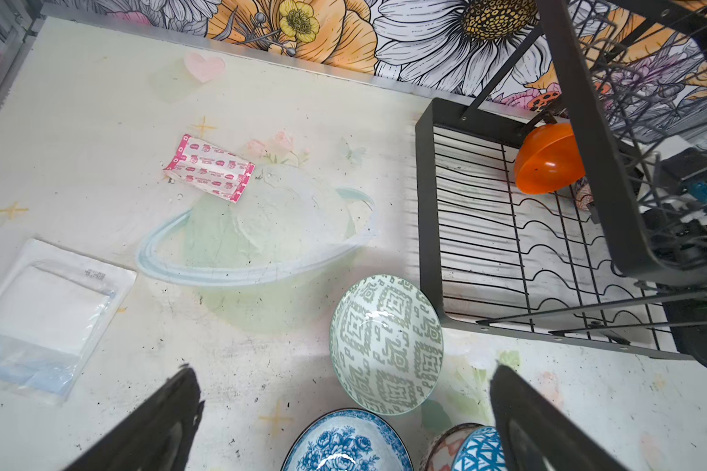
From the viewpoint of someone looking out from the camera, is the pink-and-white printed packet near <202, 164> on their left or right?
left

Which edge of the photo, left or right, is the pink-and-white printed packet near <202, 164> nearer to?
left

